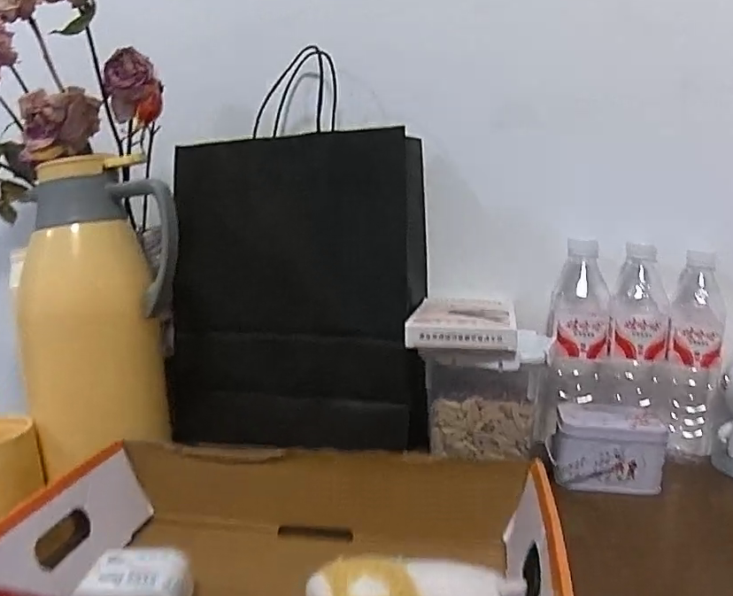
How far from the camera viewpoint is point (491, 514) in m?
0.459

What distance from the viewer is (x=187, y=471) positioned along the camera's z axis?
19.52 inches

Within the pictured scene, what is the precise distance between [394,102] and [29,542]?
573 mm

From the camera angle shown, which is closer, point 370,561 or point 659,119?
point 370,561

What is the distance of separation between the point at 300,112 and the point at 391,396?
1.144 ft

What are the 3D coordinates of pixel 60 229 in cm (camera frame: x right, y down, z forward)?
(-27.4, -7.4, 55.6)

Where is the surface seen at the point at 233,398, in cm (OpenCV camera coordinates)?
(-14.0, 10.4, 67.9)

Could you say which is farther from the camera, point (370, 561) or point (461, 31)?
point (461, 31)

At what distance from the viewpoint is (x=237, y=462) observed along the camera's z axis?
1.601ft

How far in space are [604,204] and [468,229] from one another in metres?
0.152

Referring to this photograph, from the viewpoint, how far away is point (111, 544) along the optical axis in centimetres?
44.0

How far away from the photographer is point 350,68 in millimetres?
727

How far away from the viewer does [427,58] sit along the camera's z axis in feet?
2.318

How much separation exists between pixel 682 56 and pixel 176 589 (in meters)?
0.706

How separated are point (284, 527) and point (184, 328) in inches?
11.10

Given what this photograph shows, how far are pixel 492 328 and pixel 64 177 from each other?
16.04 inches

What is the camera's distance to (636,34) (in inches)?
25.55

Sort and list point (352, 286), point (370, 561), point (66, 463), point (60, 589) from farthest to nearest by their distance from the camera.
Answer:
point (352, 286), point (66, 463), point (60, 589), point (370, 561)

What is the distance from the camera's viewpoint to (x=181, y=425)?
69.9 cm

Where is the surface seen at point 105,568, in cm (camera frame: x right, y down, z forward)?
(-15.7, 15.6, 34.7)

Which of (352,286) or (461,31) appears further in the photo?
(461,31)

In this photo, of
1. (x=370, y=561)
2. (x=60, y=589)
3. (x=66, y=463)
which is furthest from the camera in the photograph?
(x=66, y=463)

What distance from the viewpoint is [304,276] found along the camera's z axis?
64.9 centimetres
